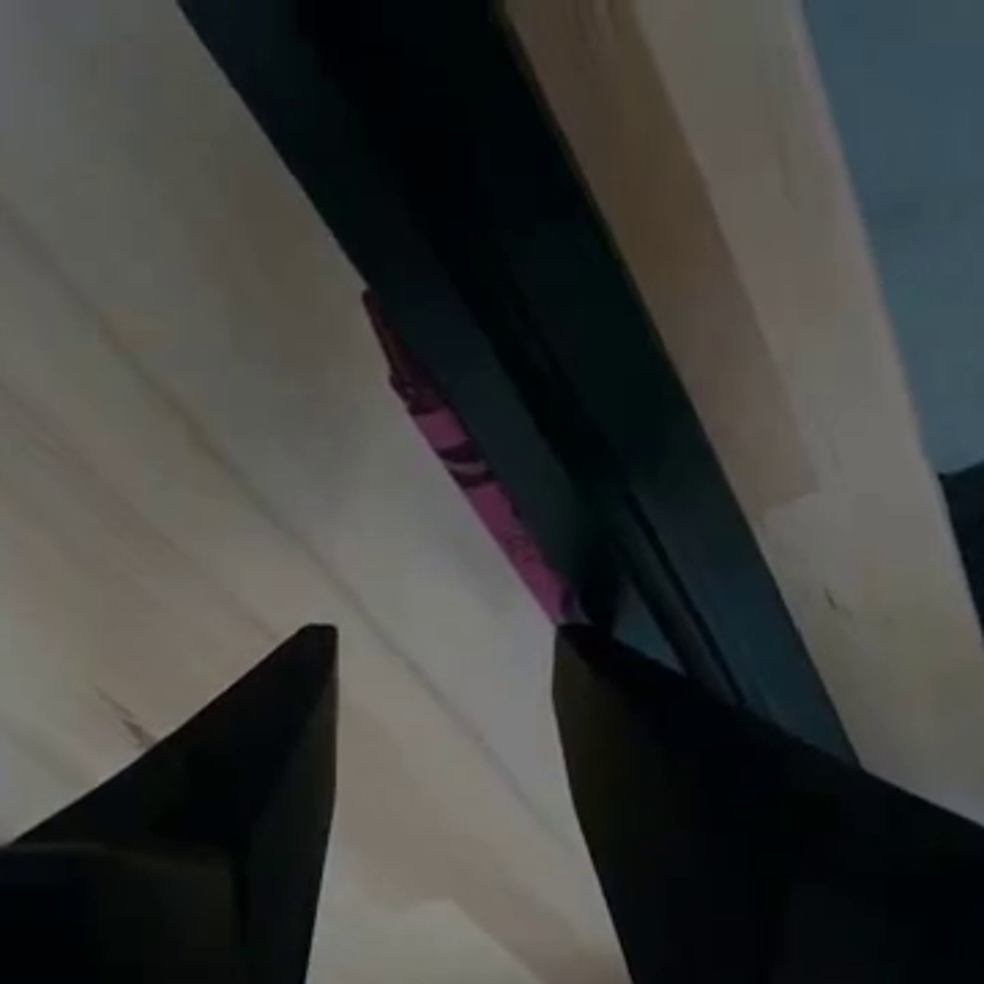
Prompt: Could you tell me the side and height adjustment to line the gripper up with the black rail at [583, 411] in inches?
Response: 0.5 inches right, then 1.2 inches up

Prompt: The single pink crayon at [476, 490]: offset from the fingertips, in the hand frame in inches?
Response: 0.1 inches right, then 0.6 inches up, then 0.5 inches forward

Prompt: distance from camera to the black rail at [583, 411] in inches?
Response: 3.8 inches

